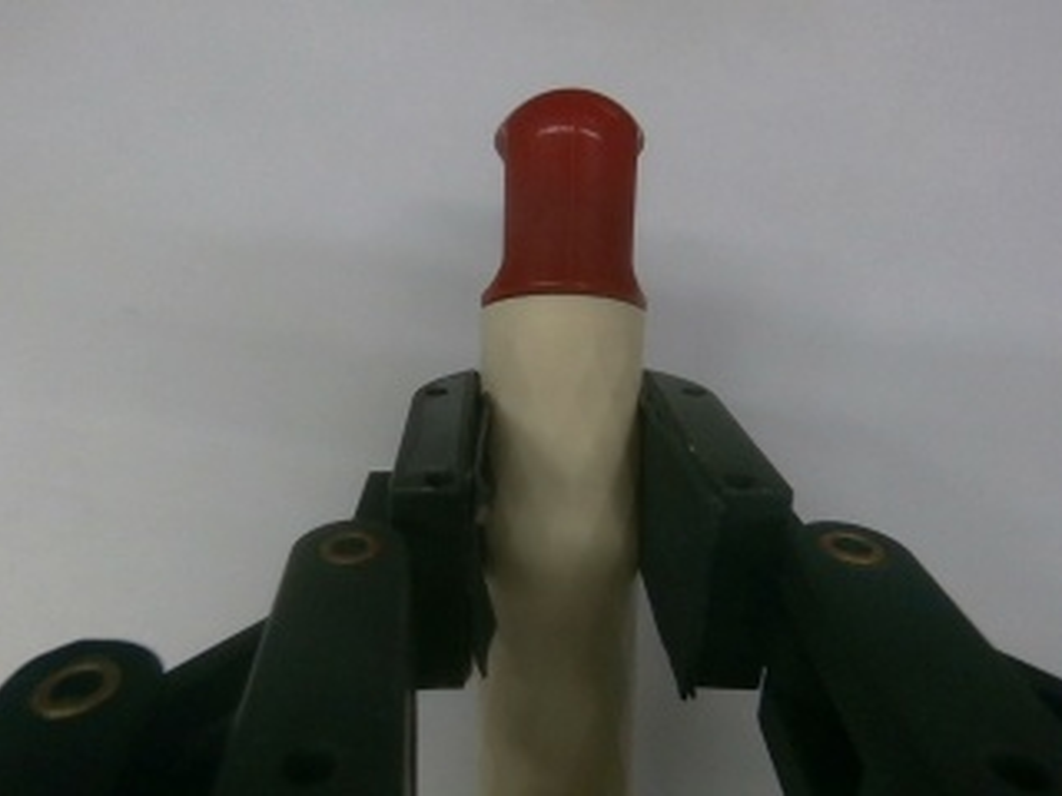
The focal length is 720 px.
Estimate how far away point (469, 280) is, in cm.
16.8
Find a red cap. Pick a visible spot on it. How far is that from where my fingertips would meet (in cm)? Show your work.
Where the fingertips would meet: at (544, 439), depth ~ 11.2 cm
Red cap: at (569, 137), depth ~ 9.1 cm
Ahead = object depth - fingertip depth = 9.1 - 11.2 = -2.1 cm
Right of the fingertips ~ 0.2 cm
Down from the fingertips ~ -3.9 cm
Distance = sqrt(ahead**2 + right**2 + down**2) = sqrt((-2.1)**2 + 0.2**2 + (-3.9)**2) = 4.4 cm
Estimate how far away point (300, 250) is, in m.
0.172
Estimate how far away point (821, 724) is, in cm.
6.5
